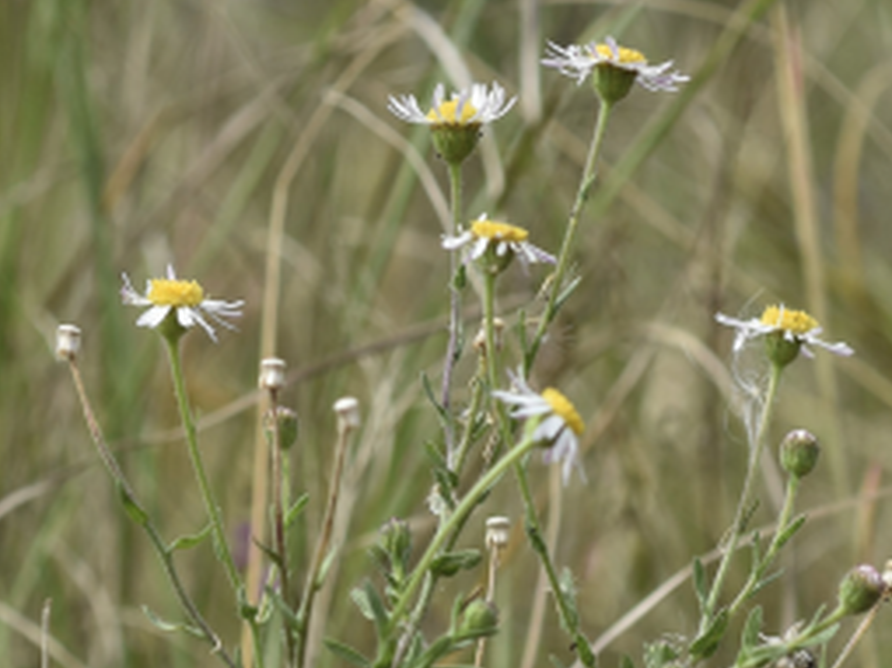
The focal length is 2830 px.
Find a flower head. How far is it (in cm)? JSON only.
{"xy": [613, 68], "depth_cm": 55.2}
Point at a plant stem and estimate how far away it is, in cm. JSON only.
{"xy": [568, 239], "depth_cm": 54.2}
